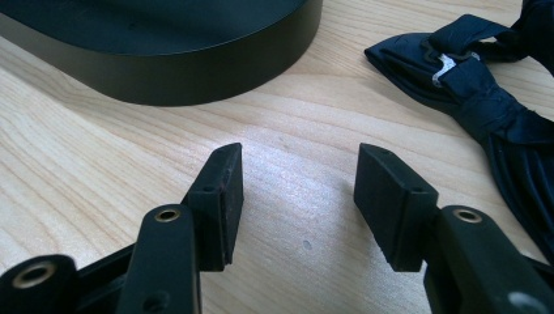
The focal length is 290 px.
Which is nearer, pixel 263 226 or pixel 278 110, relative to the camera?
pixel 263 226

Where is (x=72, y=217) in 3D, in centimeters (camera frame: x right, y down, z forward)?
(-7.7, 2.3, 10.6)

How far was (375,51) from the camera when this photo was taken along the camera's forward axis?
0.138m

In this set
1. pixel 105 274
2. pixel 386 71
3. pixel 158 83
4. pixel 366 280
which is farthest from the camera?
pixel 386 71

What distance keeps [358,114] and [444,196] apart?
49 mm

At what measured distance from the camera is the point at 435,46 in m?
0.124

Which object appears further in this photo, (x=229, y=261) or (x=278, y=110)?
(x=278, y=110)

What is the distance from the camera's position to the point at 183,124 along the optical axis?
0.127m

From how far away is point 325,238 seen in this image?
4.02 inches

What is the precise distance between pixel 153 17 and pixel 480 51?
0.553ft

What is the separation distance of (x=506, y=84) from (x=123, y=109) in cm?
18.5

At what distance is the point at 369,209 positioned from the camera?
8.6 cm

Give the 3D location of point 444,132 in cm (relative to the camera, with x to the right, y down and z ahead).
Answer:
(7.4, -1.1, 12.5)

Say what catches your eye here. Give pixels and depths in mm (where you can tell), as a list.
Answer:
- base wall [196,64]: 111 mm
- bow tie [482,92]

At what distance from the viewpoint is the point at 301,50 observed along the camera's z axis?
14.2 cm

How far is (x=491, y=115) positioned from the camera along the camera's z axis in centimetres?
11.0

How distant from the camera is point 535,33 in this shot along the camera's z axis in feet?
0.369

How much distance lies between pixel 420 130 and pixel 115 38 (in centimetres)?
16.2
